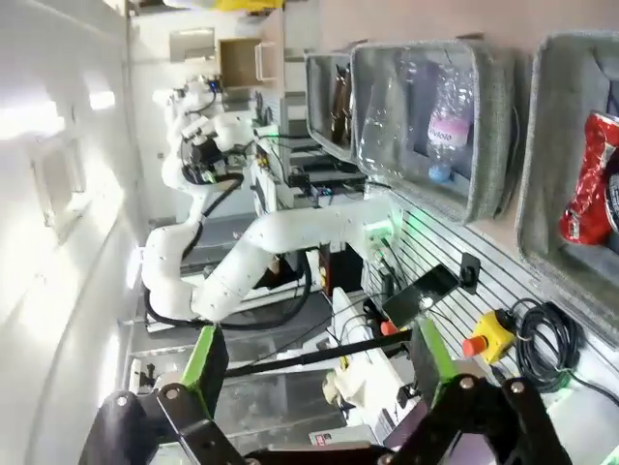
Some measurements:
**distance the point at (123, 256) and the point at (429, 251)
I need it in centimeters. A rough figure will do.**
390 cm.

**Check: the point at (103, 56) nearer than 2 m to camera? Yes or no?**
No.

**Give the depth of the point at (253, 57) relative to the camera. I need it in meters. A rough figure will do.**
2.76 m.

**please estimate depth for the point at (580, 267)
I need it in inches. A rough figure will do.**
11 in.

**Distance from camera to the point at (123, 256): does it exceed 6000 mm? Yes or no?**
No.

